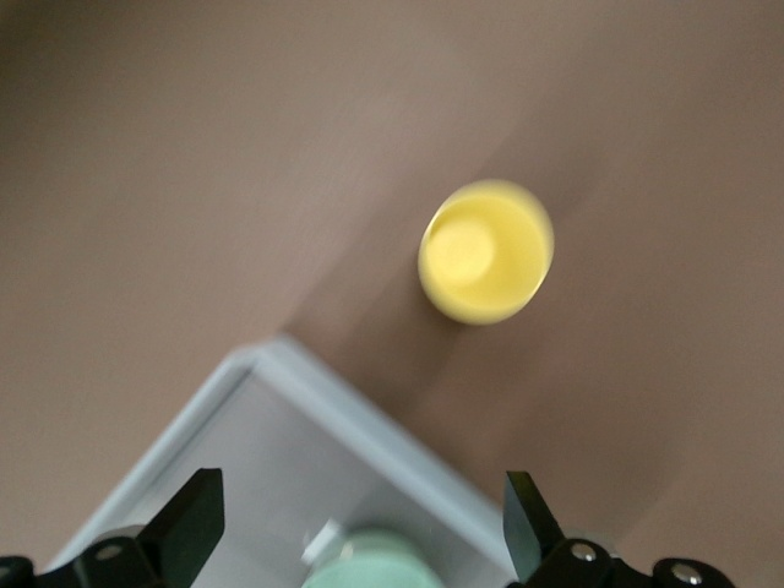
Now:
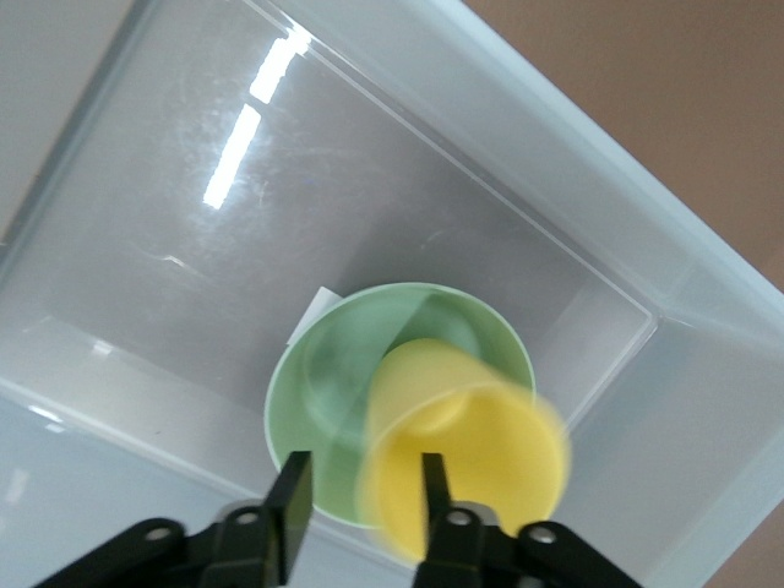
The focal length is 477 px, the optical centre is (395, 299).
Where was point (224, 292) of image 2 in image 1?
[268, 523]
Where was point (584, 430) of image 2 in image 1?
out of view
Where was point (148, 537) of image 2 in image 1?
on the gripper
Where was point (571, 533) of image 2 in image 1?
on the gripper
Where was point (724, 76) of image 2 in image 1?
[589, 423]
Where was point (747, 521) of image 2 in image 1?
out of view
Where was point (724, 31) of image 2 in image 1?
[587, 399]
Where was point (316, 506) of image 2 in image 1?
out of view
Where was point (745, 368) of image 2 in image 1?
out of view
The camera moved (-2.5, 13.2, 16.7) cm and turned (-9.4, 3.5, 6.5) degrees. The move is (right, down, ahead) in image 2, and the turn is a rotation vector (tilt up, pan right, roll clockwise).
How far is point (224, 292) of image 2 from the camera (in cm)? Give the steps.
In image 1: (268, 523)
Lens distortion: small
Without the rotation = (268, 523) rotated by (9.4, -3.5, -6.5) degrees = (266, 450)
Disparity in y = 450 - 292 = 158 px
Pixels from centre = 450 - 299 = 151 px
Depth = (focal length * move down - pixels from centre * move ahead) / disparity = (477 * 13.2 - 151 * 16.7) / 158 = (6296.4 - 2521.7) / 158 = 3774.7 / 158 = 23.9 cm
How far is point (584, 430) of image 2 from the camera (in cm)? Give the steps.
In image 1: out of view, so can't triangulate
Depth ~ 27.7 cm
